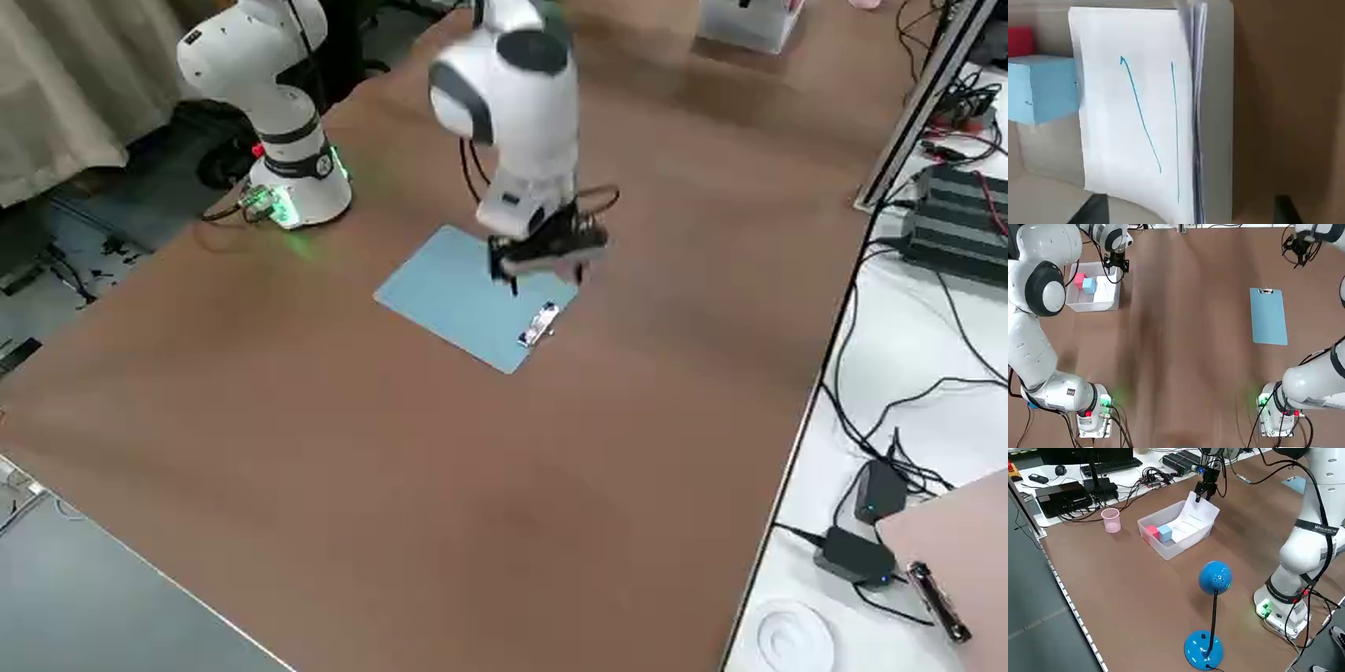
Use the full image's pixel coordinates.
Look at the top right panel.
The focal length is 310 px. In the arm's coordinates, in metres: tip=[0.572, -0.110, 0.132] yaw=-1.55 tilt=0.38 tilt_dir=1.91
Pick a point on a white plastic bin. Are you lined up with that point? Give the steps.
White plastic bin: at (1215, 106)
Going straight down, the gripper lands at: (1255, 124)
Gap right in the image: about -0.017 m
Gap up in the image: about 0.028 m
Image right, in the arm's axes = (cos(yaw), sin(yaw)) = (cos(-1.55), sin(-1.55)) = (0.021, -1.000)
Image up, in the arm's axes = (-sin(yaw), cos(yaw)) = (1.000, 0.021)
Move = gap right * image right + gap up * image up = -0.017 * (0.021, -1.000) + 0.028 * (1.000, 0.021) = (0.028, 0.018) m
New position = tip + move = (0.572, -0.110) + (0.028, 0.018) = (0.600, -0.092) m
Length of the move = sqrt(0.028^2 + 0.018^2) = 0.033 m
Lined up (within 0.02 m)? 0.033 >= 0.02, so no
